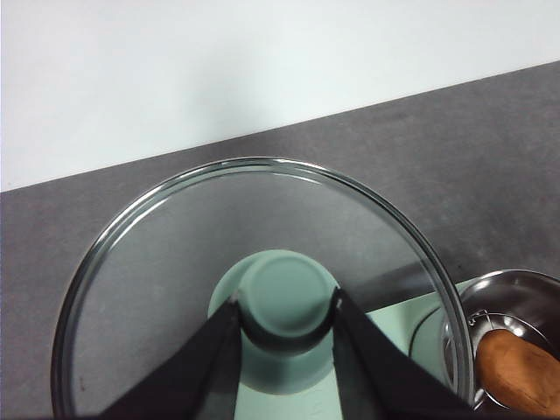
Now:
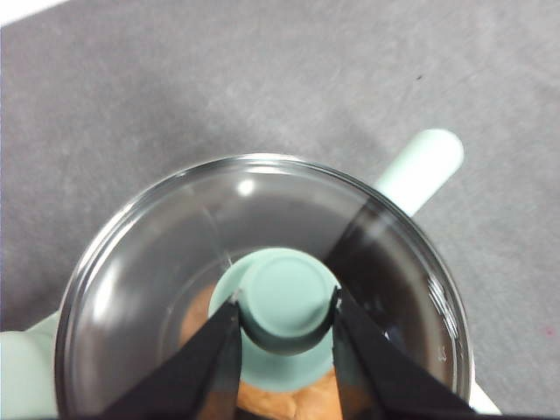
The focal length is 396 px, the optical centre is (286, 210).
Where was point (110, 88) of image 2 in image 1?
[379, 177]
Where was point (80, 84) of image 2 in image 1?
[359, 170]
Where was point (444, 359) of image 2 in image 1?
out of view
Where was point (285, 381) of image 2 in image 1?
moved
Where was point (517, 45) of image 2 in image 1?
out of view
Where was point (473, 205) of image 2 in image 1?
out of view
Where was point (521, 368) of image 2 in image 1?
out of view
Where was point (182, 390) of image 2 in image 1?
on the gripper
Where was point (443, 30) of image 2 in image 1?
out of view
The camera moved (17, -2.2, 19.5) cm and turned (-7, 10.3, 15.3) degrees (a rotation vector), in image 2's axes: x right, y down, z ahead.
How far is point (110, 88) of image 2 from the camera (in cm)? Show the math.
Same point in image 1: (379, 177)
Lens distortion: small
With the camera's turn undone = (379, 177) rotated by (7, -10.3, -15.3) degrees = (290, 115)
Parallax in x = 290 - 110 = 180 px
Pixels from centre = 290 - 286 = 4 px
Depth = (focal length * move right - pixels from centre * move ahead) / parallax = (396 * 17 - 4 * 19.5) / 180 = (6732 - 78) / 180 = 6654 / 180 = 37.0 cm
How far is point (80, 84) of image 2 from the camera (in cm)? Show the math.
Same point in image 1: (359, 170)
Lens distortion: small
With the camera's turn undone = (359, 170) rotated by (7, -10.3, -15.3) degrees = (269, 113)
Parallax in x = 269 - 80 = 189 px
Pixels from centre = 269 - 286 = -17 px
Depth = (focal length * move right - pixels from centre * move ahead) / parallax = (396 * 17 - (-17) * 19.5) / 189 = (6732 - (-331.5)) / 189 = 7063.5 / 189 = 37.4 cm
